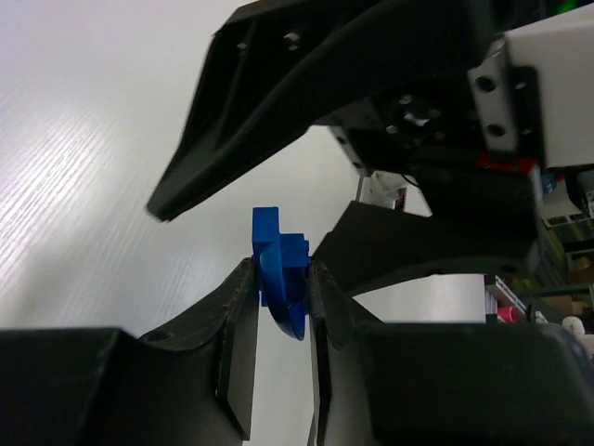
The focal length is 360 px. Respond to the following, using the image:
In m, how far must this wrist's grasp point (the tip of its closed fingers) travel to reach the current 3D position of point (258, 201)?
0.304

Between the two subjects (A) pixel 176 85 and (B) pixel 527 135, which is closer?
(B) pixel 527 135

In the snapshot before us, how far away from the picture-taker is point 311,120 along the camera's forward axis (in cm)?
11.5

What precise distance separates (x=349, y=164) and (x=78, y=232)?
1.388ft

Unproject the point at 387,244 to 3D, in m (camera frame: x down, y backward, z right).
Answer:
(0.011, -0.189, 0.045)

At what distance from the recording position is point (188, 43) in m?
0.427

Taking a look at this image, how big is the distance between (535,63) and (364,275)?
113 mm

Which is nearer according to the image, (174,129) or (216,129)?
(216,129)

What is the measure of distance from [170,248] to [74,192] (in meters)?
0.094

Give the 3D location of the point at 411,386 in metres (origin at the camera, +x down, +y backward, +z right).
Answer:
(0.014, -0.031, 0.009)

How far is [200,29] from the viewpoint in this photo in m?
0.444

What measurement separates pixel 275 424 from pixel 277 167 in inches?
12.01

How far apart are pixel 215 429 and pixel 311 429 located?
394 mm

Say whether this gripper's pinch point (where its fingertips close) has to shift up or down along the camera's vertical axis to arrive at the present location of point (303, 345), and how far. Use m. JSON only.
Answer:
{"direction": "down", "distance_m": 0.129}

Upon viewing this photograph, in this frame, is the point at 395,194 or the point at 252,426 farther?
the point at 395,194

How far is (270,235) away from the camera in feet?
0.415

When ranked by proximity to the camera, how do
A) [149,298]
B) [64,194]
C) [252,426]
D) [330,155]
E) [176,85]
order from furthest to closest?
[330,155] > [176,85] > [252,426] > [149,298] > [64,194]

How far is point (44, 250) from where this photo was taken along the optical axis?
277 mm

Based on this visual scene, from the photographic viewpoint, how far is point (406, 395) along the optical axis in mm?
30

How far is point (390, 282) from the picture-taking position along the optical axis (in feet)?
0.604

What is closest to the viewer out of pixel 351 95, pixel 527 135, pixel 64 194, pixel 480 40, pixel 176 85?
pixel 480 40

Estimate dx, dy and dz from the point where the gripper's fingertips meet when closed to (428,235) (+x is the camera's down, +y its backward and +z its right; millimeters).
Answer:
(-13, -31, 70)

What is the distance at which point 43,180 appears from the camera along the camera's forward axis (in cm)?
28.7

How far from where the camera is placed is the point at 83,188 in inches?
12.10

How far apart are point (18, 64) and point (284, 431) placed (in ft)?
1.401

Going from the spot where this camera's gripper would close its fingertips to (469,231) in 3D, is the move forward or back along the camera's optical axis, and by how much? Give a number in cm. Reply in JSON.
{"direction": "forward", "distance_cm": 2.2}

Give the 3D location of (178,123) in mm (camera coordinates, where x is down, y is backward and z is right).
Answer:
(-108, -391, -131)
